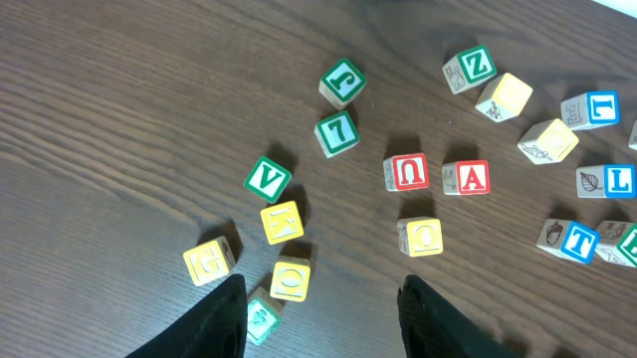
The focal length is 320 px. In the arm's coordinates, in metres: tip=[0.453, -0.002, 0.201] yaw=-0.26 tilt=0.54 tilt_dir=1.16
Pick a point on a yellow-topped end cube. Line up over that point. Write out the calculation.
Yellow-topped end cube: at (419, 229)
Where the gripper would land: (299, 235)
Gap right in the picture ~ 0.102 m
Gap up in the picture ~ 0.006 m
Picture right, in the arm's axes = (cos(yaw), sin(yaw)) = (cos(-0.26), sin(-0.26)) = (0.966, -0.257)
Picture up, in the arm's axes = (-sin(yaw), cos(yaw)) = (0.257, 0.966)
Move = gap right * picture right + gap up * picture up = 0.102 * (0.966, -0.257) + 0.006 * (0.257, 0.966) = (0.100, -0.020) m
Goal = tip + move = (0.453, -0.002) + (0.100, -0.020) = (0.553, -0.022) m
Distance to move = sqrt(0.100**2 + (-0.020)**2) = 0.102 m
Already lined up (within 0.02 m)? 0.102 >= 0.02, so no
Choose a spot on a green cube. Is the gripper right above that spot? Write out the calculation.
Green cube: at (269, 178)
Where the gripper would land: (299, 235)
Gap right in the picture ~ -0.026 m
Gap up in the picture ~ 0.047 m
Picture right, in the arm's axes = (cos(yaw), sin(yaw)) = (cos(-0.26), sin(-0.26)) = (0.966, -0.257)
Picture up, in the arm's axes = (-sin(yaw), cos(yaw)) = (0.257, 0.966)
Move = gap right * picture right + gap up * picture up = -0.026 * (0.966, -0.257) + 0.047 * (0.257, 0.966) = (-0.013, 0.052) m
Goal = tip + move = (0.453, -0.002) + (-0.013, 0.052) = (0.440, 0.050) m
Distance to move = sqrt((-0.013)**2 + 0.052**2) = 0.054 m
Lined up (within 0.02 m)? 0.054 >= 0.02, so no
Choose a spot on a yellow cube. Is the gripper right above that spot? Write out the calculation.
Yellow cube: at (280, 215)
Where the gripper would land: (299, 235)
Gap right in the picture ~ -0.016 m
Gap up in the picture ~ 0.017 m
Picture right, in the arm's axes = (cos(yaw), sin(yaw)) = (cos(-0.26), sin(-0.26)) = (0.966, -0.257)
Picture up, in the arm's axes = (-sin(yaw), cos(yaw)) = (0.257, 0.966)
Move = gap right * picture right + gap up * picture up = -0.016 * (0.966, -0.257) + 0.017 * (0.257, 0.966) = (-0.011, 0.021) m
Goal = tip + move = (0.453, -0.002) + (-0.011, 0.021) = (0.442, 0.019) m
Distance to move = sqrt((-0.011)**2 + 0.021**2) = 0.024 m
Lined up (within 0.02 m)? 0.024 >= 0.02, so no
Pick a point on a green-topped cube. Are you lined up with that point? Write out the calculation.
Green-topped cube: at (334, 129)
Where the gripper would land: (299, 235)
Gap right in the picture ~ 0.029 m
Gap up in the picture ~ 0.089 m
Picture right, in the arm's axes = (cos(yaw), sin(yaw)) = (cos(-0.26), sin(-0.26)) = (0.966, -0.257)
Picture up, in the arm's axes = (-sin(yaw), cos(yaw)) = (0.257, 0.966)
Move = gap right * picture right + gap up * picture up = 0.029 * (0.966, -0.257) + 0.089 * (0.257, 0.966) = (0.051, 0.079) m
Goal = tip + move = (0.453, -0.002) + (0.051, 0.079) = (0.504, 0.077) m
Distance to move = sqrt(0.051**2 + 0.079**2) = 0.094 m
Lined up (within 0.02 m)? 0.094 >= 0.02, so no
